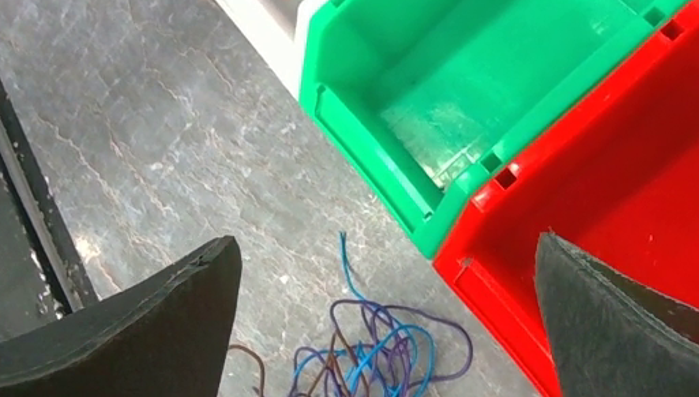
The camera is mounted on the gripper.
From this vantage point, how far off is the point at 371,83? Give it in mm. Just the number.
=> 354
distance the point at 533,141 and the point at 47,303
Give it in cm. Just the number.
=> 36.1
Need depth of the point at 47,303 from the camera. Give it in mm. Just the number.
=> 433
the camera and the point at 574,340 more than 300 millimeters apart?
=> No.
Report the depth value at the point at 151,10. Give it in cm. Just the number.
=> 44.0
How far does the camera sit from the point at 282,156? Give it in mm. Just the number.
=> 379
